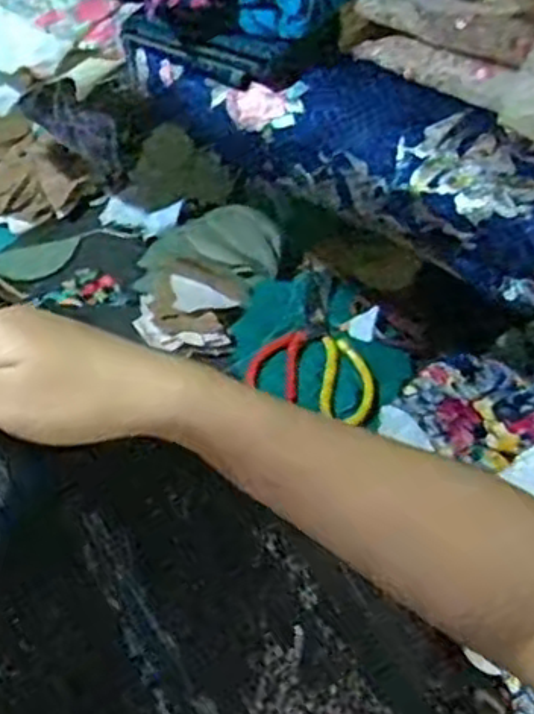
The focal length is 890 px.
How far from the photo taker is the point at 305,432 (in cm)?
38.4

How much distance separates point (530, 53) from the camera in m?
0.63

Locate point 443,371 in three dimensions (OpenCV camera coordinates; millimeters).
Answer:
(162, 14, 861)

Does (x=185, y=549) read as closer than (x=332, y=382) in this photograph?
Yes

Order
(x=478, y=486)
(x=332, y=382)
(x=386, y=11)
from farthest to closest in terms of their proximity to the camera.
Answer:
(x=332, y=382) > (x=386, y=11) > (x=478, y=486)

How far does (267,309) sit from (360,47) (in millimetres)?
314

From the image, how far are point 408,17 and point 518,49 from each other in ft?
0.28

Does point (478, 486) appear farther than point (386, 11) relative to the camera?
No

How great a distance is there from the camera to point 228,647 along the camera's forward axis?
2.307 feet

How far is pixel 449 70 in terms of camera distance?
670 millimetres

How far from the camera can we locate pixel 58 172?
1.05 metres

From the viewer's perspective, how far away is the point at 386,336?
0.94 meters

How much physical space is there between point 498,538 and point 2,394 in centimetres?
21.2

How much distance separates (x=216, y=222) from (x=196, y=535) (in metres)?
0.38

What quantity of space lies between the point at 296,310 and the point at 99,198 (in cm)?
28.2

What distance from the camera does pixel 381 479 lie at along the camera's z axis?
385 millimetres

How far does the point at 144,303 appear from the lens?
952 mm

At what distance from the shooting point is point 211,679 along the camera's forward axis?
27.55 inches

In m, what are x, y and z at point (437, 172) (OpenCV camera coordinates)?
(0.118, -0.130, 0.653)

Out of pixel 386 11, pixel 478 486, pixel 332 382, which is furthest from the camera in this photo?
pixel 332 382

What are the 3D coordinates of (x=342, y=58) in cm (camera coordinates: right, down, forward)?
(5.6, -23.1, 70.5)

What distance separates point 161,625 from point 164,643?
1.5 centimetres
